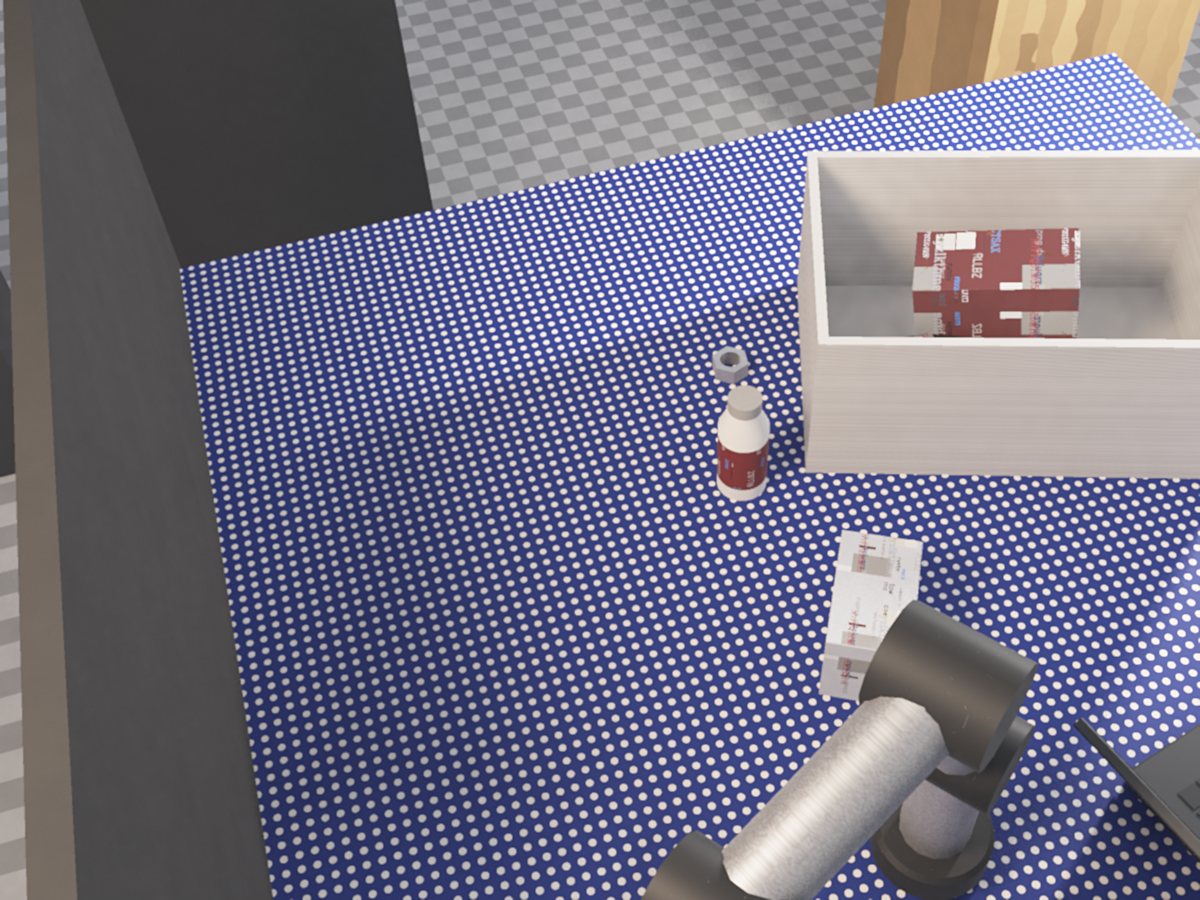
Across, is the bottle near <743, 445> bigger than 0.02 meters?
Yes
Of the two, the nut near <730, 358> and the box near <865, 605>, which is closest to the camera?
The box
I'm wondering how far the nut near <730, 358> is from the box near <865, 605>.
0.36 meters
